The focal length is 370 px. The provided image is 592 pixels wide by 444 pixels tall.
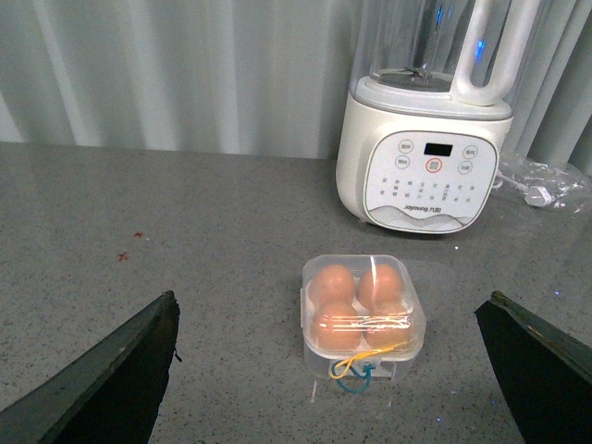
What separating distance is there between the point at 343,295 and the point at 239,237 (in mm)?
195

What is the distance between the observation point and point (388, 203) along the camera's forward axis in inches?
17.55

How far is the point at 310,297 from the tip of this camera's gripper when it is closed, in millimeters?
217

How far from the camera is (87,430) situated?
6.3 centimetres

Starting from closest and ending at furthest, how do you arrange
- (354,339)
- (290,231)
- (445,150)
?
(354,339), (445,150), (290,231)

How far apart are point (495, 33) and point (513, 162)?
24.6 cm

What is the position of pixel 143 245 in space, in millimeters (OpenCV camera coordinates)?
(-184, 22, 447)

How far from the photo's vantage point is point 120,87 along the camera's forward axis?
0.642m

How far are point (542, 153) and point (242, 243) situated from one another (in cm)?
56.6

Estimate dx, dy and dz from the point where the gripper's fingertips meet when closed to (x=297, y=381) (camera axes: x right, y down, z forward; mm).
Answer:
(-7, 104, 197)

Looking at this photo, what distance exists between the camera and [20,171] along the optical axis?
23.96 inches

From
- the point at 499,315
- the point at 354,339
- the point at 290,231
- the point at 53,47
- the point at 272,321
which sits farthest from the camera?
the point at 53,47

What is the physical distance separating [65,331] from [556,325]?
0.474 metres

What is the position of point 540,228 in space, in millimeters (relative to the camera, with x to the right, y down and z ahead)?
(361, 1, 539)

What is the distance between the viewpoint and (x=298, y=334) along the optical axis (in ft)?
1.118

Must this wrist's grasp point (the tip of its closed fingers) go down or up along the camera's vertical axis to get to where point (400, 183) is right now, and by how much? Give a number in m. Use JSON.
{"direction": "up", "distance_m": 0.072}

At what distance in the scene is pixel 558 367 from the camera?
0.073 metres

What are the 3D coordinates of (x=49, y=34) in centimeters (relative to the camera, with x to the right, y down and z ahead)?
(-40.5, -31.7, 60.2)

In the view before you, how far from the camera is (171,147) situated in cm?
69.5

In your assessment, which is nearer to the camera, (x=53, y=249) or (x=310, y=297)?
(x=310, y=297)

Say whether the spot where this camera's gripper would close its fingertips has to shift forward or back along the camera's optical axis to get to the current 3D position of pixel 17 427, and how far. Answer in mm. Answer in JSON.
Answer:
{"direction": "back", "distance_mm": 45}

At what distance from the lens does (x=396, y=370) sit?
0.971ft

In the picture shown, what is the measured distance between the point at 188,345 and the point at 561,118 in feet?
2.276

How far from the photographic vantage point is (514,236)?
0.515 metres

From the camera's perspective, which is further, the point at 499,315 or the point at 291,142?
the point at 291,142

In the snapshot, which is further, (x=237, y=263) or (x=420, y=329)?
(x=237, y=263)

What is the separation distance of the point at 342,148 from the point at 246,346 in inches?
10.65
